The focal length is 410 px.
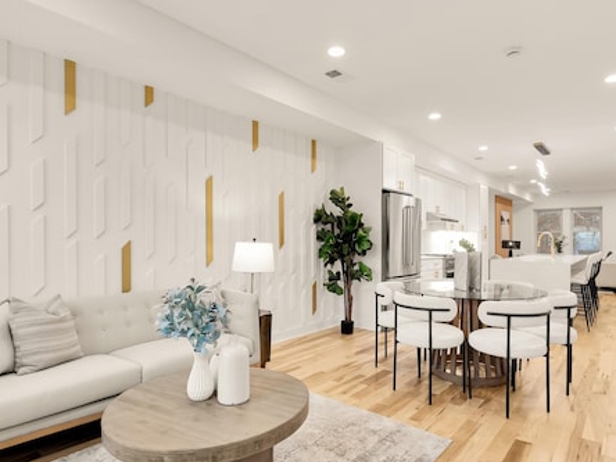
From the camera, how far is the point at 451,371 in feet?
11.6

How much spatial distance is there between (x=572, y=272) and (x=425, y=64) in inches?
183

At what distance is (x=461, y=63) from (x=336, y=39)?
4.06 feet

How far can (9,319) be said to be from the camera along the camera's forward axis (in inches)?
104

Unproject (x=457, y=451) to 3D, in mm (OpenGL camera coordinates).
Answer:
(877, -1294, -2319)

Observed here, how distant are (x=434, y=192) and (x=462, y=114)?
2.70 m

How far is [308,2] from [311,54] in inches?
31.5

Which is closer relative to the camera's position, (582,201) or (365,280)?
(365,280)

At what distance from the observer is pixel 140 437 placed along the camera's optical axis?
167 centimetres

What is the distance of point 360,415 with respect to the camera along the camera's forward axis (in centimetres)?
283

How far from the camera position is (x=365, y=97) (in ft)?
15.7

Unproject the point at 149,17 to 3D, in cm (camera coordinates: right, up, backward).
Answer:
(-114, 155, -315)

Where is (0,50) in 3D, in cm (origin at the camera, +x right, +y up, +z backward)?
(-208, 122, -301)

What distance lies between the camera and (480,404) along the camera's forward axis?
9.81ft

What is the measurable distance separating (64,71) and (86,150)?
0.59 m

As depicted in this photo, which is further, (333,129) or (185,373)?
(333,129)

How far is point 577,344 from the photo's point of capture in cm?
464

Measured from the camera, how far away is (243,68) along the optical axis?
3.80m

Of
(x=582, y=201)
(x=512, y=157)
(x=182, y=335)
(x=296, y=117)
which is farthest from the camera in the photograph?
(x=582, y=201)

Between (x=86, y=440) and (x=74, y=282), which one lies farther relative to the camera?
(x=74, y=282)

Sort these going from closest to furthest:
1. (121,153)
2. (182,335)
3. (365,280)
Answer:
(182,335)
(121,153)
(365,280)

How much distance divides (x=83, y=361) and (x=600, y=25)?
14.4ft

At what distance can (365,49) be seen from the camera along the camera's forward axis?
11.8 ft
